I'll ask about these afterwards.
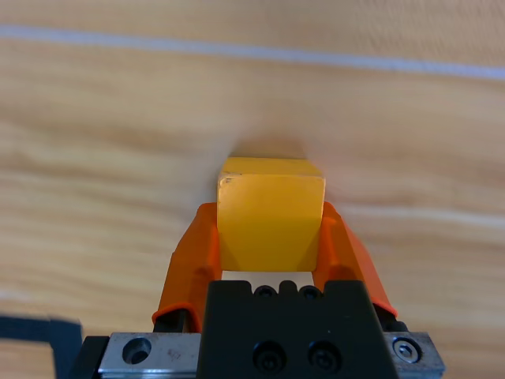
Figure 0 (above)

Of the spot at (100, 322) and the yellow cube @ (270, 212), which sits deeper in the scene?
The spot at (100, 322)
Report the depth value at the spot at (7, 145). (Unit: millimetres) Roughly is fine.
155 millimeters
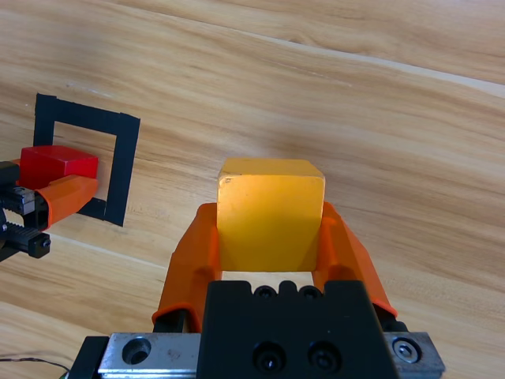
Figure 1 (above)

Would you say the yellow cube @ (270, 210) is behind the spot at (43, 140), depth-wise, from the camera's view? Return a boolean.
False
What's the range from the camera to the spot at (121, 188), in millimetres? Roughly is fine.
285 millimeters
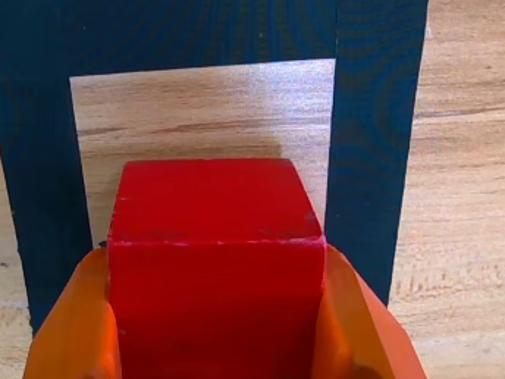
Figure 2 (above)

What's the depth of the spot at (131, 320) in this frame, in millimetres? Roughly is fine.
106 millimeters
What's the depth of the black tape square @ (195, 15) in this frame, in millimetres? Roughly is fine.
132 millimeters
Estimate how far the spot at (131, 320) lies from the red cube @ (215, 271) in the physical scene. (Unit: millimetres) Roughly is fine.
19 millimeters
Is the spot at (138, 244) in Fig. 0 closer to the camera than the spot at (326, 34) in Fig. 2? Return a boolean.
False
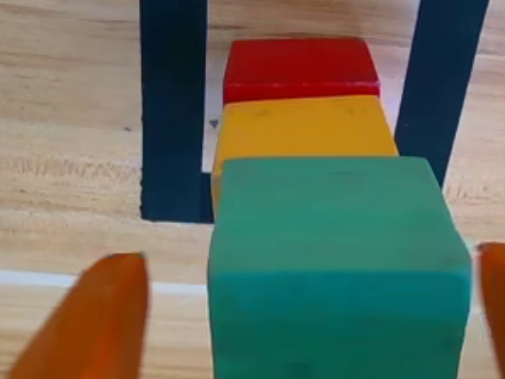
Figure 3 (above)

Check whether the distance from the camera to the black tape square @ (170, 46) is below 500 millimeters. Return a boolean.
True
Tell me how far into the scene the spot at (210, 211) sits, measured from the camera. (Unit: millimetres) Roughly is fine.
234 millimeters
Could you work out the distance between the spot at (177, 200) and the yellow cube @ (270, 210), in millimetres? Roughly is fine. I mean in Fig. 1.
175 millimeters
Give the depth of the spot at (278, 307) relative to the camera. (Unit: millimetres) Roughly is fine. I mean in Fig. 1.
75 millimeters
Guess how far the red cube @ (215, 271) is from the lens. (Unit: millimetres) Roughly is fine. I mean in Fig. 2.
104 millimeters
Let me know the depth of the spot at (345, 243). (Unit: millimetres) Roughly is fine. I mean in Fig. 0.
110 millimeters
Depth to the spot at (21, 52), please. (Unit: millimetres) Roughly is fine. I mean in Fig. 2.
129 millimeters
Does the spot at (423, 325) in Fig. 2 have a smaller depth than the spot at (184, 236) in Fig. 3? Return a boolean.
True
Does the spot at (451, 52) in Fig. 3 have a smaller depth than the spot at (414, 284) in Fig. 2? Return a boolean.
False
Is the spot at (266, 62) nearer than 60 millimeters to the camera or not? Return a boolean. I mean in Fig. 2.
False
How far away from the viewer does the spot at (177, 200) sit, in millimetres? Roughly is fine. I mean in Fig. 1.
280 millimeters
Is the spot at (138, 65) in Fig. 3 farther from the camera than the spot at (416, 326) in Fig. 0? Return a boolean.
True
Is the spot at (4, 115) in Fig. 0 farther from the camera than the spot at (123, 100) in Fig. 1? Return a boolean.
False
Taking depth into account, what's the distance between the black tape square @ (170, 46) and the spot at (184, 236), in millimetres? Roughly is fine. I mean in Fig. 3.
68 millimeters
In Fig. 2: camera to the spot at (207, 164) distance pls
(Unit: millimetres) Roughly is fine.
136 millimeters
